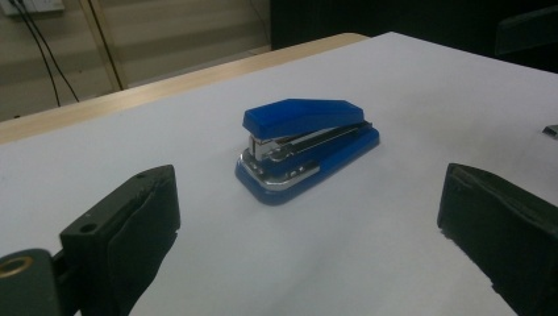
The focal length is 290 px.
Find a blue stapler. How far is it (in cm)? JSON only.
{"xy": [312, 134], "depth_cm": 22.9}
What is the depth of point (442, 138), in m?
0.277
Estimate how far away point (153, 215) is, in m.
0.073
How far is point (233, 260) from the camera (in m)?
0.176
